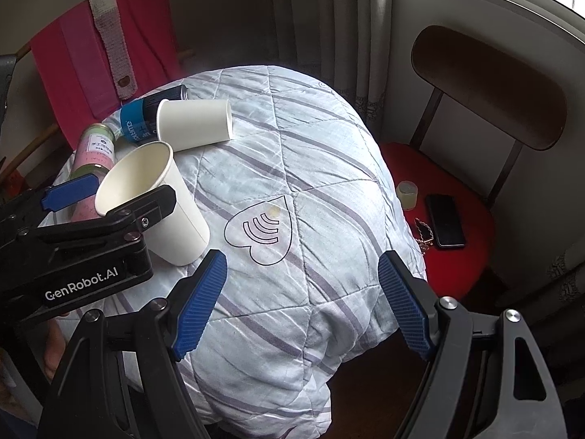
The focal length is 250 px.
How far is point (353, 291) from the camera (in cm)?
20.3
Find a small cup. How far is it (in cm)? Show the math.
Pixel: (405, 191)
Endpoints: (406, 180), (406, 210)
Apparent span = 210 - 180 = 30 px
True span: about 7.0 cm
Depth = focal length * true span / apparent span = 250 * 7.0 / 30 = 58.3 cm
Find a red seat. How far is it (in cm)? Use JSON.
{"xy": [452, 271], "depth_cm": 43.3}
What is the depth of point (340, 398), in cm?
54.1
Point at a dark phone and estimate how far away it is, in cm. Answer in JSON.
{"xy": [441, 209], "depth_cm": 52.5}
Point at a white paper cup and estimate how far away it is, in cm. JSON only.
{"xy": [189, 123], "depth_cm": 26.2}
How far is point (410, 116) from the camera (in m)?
0.79
